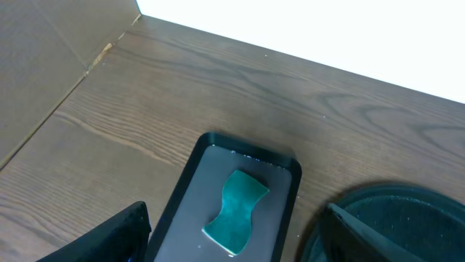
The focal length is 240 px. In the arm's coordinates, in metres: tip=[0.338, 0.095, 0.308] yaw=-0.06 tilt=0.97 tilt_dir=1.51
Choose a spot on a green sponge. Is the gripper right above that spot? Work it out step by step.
Green sponge: pixel (232, 246)
Spot straight below the gripper: (231, 249)
Error right in the picture: about 0.002 m
Error up in the picture: about 0.005 m
Picture right, in the arm's axes = (cos(yaw), sin(yaw)) = (cos(-0.06), sin(-0.06)) = (0.998, -0.060)
Picture up, in the arm's axes = (-sin(yaw), cos(yaw)) = (0.060, 0.998)
Move = error right * picture right + error up * picture up = 0.002 * (0.998, -0.060) + 0.005 * (0.060, 0.998) = (0.002, 0.005) m
New position = tip + move = (0.338, 0.095) + (0.002, 0.005) = (0.340, 0.100) m
Length of the move = sqrt(0.002^2 + 0.005^2) = 0.005 m
Lined up (within 0.02 m)? 0.005 < 0.02, so yes
